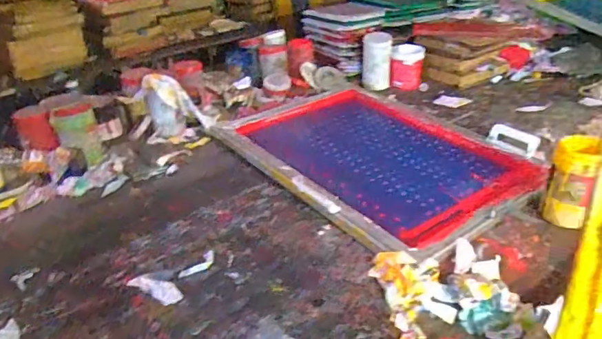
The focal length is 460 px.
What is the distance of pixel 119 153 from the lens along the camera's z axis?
124.1 cm

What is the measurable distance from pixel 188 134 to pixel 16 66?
861 mm

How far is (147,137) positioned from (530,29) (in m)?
1.76

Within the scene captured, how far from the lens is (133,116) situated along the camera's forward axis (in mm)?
1433

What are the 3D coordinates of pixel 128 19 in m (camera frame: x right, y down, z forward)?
(-0.752, -0.653, 2.025)

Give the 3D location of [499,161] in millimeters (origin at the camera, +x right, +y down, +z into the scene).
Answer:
(512, -20, 1201)

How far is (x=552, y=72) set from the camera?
71.72 inches

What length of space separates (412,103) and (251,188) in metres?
0.74

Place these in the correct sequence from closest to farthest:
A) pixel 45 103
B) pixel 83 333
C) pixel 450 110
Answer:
pixel 83 333
pixel 45 103
pixel 450 110

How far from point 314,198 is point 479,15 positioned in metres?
1.61

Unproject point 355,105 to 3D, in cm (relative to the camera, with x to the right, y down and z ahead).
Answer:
(18.4, -21.7, 156.6)

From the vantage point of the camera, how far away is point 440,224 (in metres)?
0.96

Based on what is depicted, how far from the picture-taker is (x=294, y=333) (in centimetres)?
74.1

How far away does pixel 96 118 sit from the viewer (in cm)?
129.6

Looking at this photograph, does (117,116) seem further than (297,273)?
Yes

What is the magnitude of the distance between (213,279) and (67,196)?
0.52 meters

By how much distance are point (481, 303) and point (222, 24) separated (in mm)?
1896

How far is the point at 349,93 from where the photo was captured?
1.60 m

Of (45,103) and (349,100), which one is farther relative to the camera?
(349,100)

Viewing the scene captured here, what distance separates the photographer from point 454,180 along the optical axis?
1133 millimetres

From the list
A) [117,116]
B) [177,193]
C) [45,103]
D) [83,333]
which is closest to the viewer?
[83,333]

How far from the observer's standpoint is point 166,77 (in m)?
1.35

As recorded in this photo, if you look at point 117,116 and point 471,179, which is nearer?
point 471,179
